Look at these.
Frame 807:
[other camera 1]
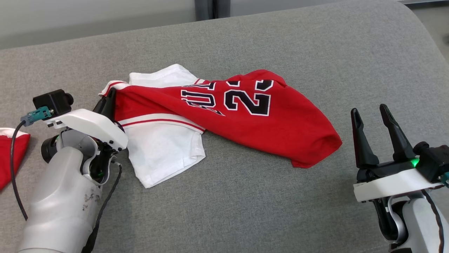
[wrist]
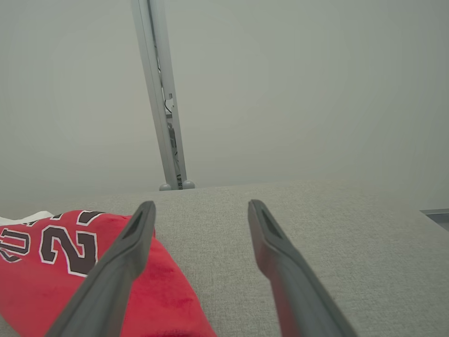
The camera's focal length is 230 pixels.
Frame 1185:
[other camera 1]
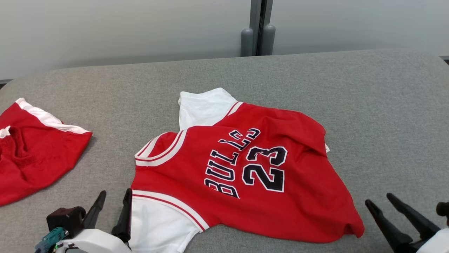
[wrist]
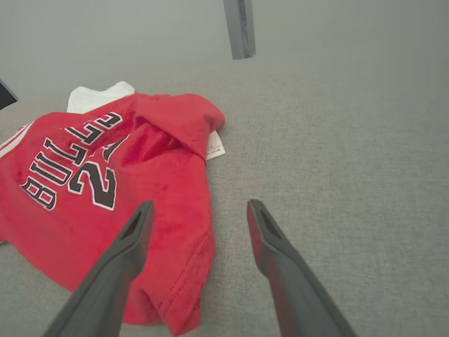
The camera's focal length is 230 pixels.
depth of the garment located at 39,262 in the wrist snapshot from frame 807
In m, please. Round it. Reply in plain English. Depth: 0.20 meters.
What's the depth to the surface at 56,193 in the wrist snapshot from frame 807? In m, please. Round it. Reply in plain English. Roughly 0.68 meters from the viewpoint.
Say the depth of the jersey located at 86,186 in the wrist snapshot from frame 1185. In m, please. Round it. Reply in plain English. 0.23 meters.
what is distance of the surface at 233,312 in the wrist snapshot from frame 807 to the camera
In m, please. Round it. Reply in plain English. 0.19 meters, roughly.
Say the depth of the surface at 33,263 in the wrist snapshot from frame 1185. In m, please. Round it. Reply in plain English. It's about 0.19 meters away.
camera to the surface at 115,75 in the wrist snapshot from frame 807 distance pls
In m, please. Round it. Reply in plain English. Roughly 0.58 meters.
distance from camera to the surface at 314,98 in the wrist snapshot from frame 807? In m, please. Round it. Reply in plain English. Approximately 0.65 meters.
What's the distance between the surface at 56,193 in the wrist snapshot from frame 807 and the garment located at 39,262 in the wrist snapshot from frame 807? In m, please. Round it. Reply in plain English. It's about 0.60 meters.
